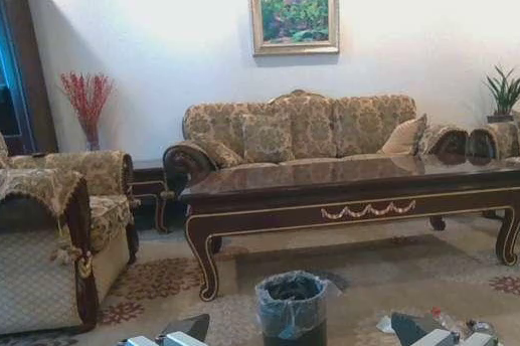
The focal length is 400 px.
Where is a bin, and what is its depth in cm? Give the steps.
Pixel: (293, 313)
Opposite edges: (257, 312), (326, 312)
Apparent size = 326 - 257 = 69 px
True size ≈ 21.6 cm
Depth = focal length · true size / apparent size = 400 · 21.6 / 69 = 125.2 cm
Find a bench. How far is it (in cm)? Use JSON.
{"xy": [360, 200], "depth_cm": 183.2}
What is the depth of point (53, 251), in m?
1.40
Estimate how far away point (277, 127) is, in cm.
332.6
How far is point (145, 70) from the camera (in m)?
3.46
